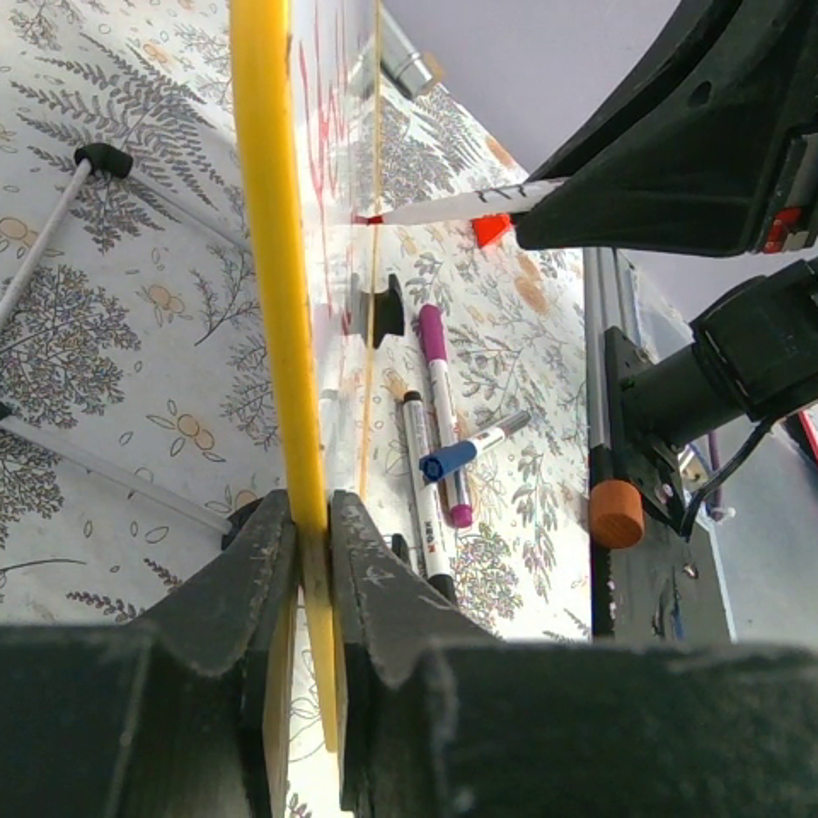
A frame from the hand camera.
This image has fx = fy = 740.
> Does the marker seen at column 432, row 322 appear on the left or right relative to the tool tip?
right
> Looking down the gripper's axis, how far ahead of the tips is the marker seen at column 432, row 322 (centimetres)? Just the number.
22.7
